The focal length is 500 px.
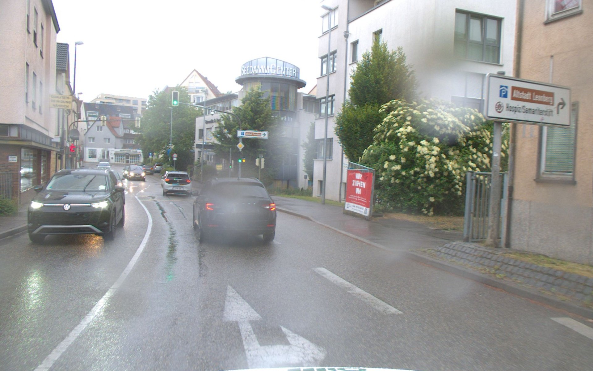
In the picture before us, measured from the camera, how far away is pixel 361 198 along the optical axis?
18786mm

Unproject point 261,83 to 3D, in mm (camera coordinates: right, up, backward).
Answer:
(-4894, 11451, -60914)

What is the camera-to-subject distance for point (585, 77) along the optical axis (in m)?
9.61

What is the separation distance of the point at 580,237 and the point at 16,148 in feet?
59.3

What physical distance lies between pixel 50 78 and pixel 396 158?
1901 centimetres

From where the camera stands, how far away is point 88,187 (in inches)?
465

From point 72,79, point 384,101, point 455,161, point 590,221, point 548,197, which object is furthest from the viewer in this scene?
point 72,79

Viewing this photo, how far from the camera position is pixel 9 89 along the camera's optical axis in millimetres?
17892

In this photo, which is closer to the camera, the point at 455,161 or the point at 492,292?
the point at 492,292

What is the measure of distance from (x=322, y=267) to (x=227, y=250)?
2615 mm

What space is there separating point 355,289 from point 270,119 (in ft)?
166

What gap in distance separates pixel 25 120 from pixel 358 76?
1442cm

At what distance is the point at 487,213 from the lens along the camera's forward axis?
42.6ft

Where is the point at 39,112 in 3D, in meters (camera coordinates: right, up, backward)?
(-12.54, 3.20, -23.84)

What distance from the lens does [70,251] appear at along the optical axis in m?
11.3

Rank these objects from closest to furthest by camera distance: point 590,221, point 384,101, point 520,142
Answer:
point 590,221 → point 520,142 → point 384,101

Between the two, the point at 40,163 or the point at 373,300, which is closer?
the point at 373,300

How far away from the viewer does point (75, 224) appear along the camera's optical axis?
11682 millimetres

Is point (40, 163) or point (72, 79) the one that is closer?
point (40, 163)

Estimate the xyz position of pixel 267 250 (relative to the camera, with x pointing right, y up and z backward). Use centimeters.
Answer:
(-73, -138, -1067)

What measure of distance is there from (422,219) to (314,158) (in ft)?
81.5

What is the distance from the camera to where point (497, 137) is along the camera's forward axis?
20795 millimetres

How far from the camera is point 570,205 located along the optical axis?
32.3ft
